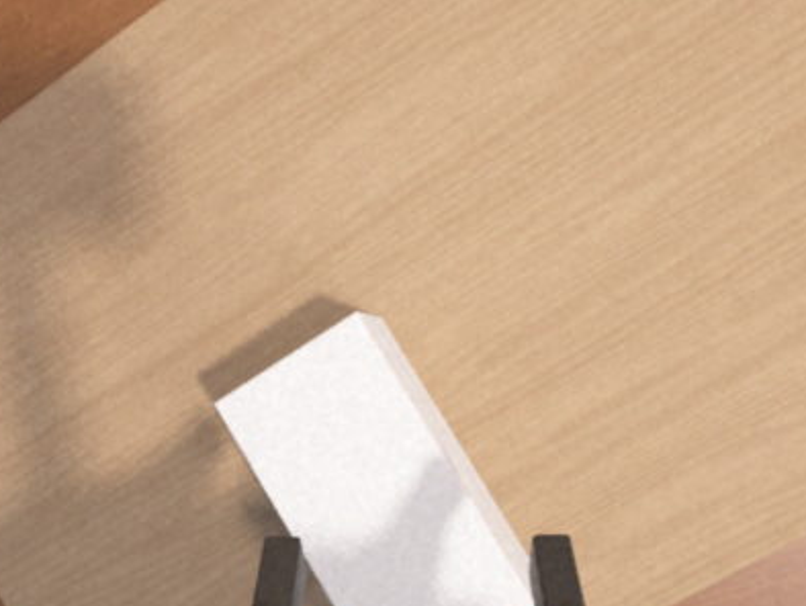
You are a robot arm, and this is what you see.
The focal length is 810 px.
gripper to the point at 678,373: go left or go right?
right
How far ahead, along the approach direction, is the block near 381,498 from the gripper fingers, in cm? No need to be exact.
about 4 centimeters
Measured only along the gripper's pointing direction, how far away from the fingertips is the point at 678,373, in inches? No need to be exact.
about 3 inches
